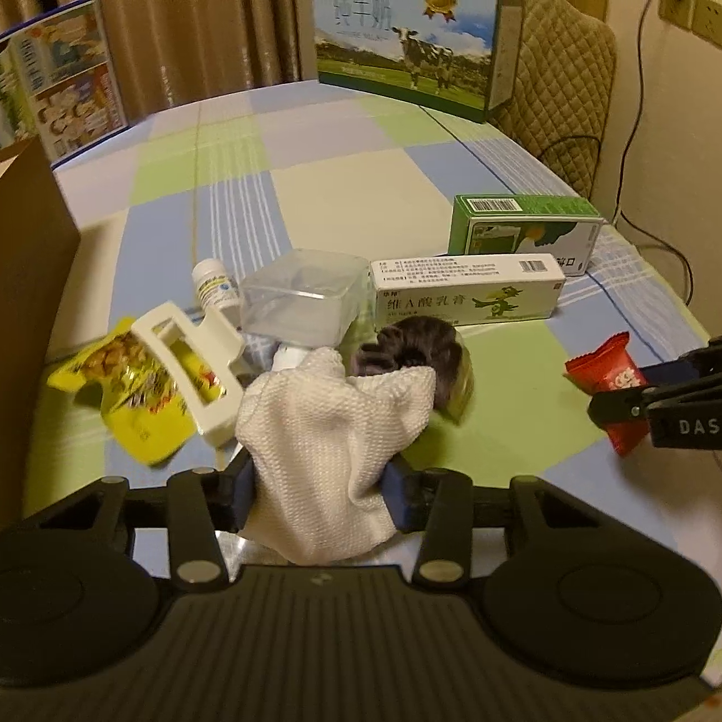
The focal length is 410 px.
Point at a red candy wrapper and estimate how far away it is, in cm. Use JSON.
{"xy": [603, 369], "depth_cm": 19.4}
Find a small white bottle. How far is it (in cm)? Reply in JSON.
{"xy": [215, 289], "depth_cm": 25.1}
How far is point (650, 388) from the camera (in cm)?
15.2
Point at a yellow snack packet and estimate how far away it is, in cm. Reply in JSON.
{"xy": [144, 412], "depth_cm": 22.0}
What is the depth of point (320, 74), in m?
0.532
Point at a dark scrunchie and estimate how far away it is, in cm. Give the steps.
Position in the image: (415, 339)
Endpoints: (377, 339), (457, 371)
Apparent span = √((457 − 377)² + (371 − 339)²) = 86 px
Real span ≈ 4.4 cm
Distance from the camera = focal length × real span ÷ apparent span = 410 × 4.4 ÷ 86 = 21.0 cm
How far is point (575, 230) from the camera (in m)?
0.245
